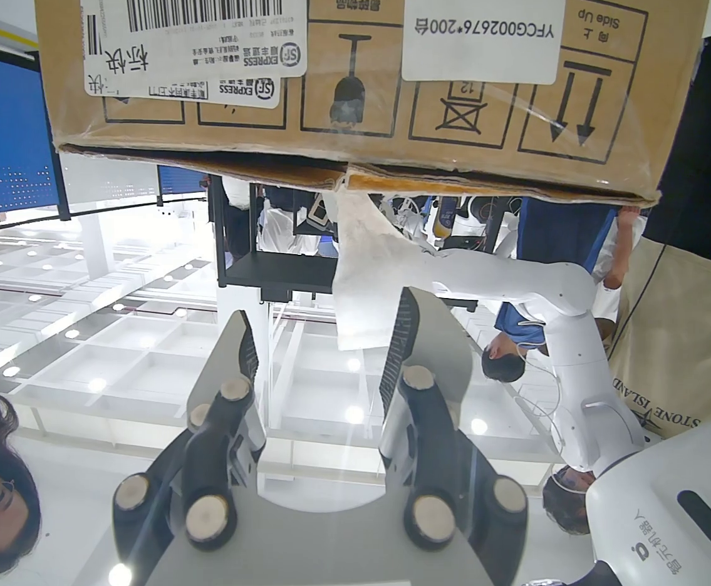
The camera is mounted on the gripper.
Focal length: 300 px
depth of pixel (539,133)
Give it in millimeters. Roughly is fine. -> 103
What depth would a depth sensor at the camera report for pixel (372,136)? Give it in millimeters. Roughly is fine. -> 104
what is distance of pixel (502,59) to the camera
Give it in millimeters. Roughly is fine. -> 95
